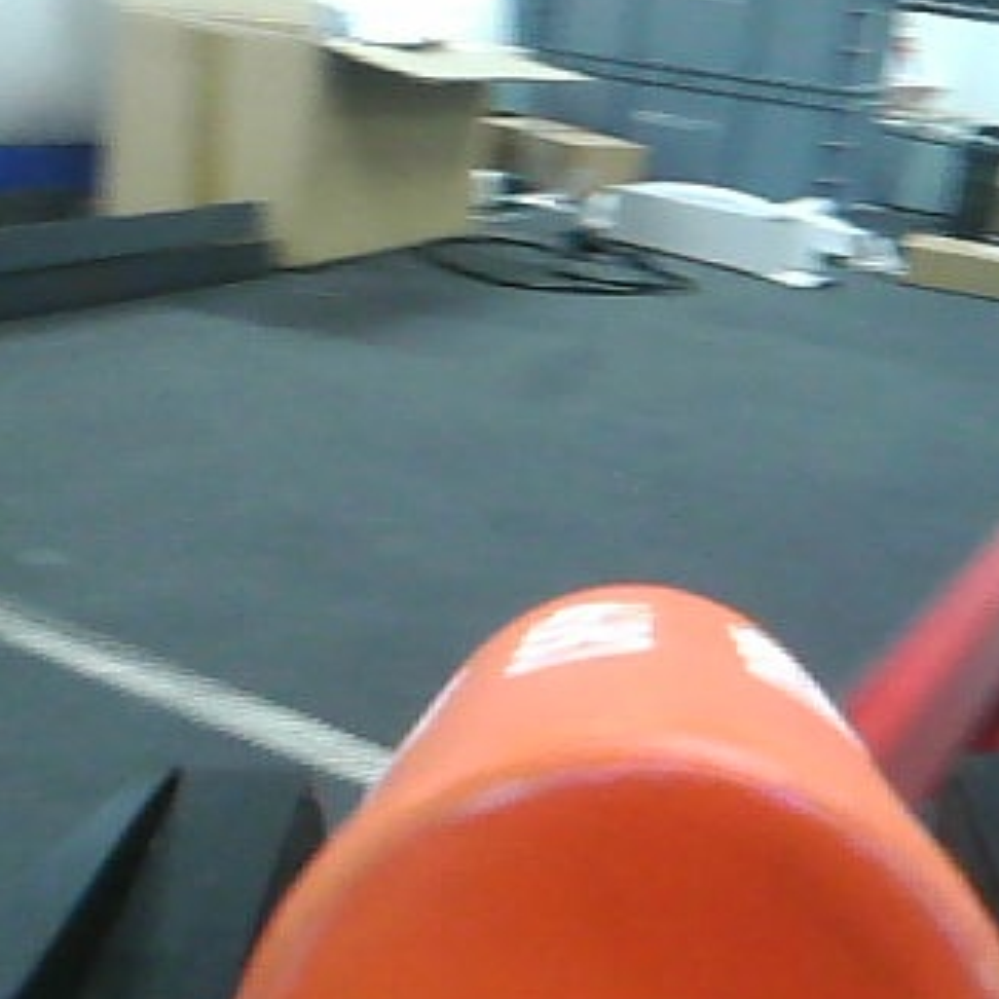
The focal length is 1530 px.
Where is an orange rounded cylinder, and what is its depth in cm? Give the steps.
Pixel: (639, 895)
Edge pixels: (282, 908), (985, 908)
Apparent size = 985 - 282 = 703 px
Physical size ~ 4.1 cm
Depth = focal length * physical size / apparent size = 1530 * 4.1 / 703 = 8.9 cm
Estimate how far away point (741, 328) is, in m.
1.70
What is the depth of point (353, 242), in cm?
174.8
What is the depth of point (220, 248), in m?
1.58
